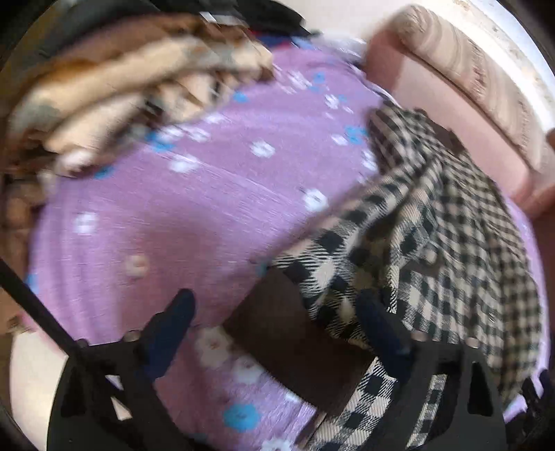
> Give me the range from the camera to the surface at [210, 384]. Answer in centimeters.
10.4 centimeters
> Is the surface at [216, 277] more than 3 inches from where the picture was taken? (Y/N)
Y
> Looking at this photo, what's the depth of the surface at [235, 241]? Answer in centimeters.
15.5 centimeters
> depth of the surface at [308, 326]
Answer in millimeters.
108 millimeters
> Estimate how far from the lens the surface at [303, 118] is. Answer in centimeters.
26.5 centimeters
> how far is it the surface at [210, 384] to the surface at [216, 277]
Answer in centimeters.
7.3 centimeters
